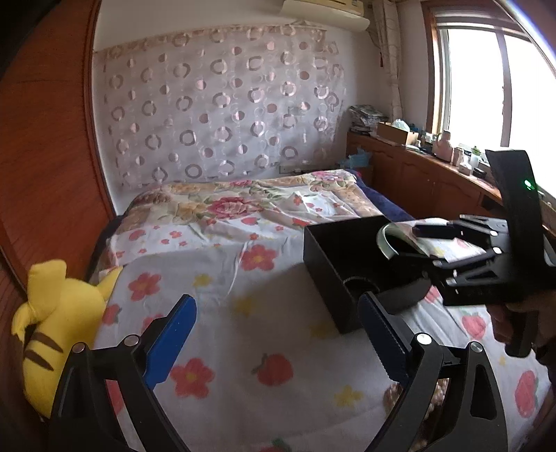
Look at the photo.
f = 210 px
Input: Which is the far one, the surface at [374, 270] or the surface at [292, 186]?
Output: the surface at [292, 186]
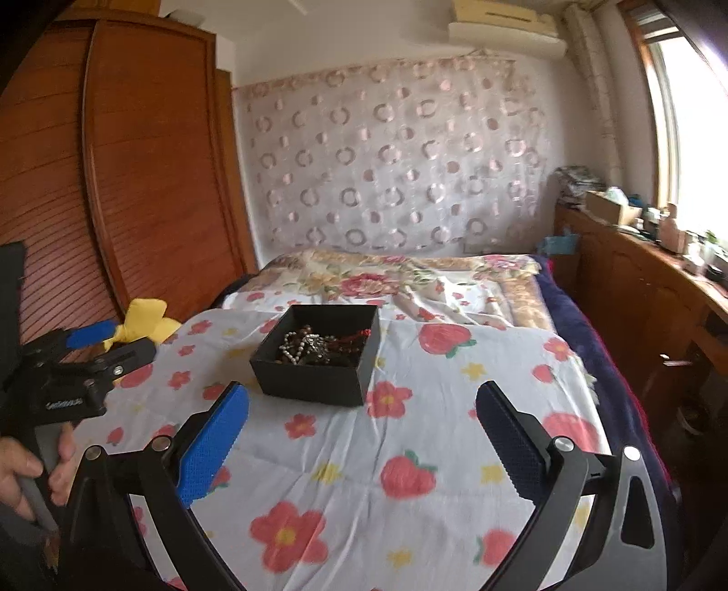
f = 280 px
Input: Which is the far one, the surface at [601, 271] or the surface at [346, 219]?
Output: the surface at [346, 219]
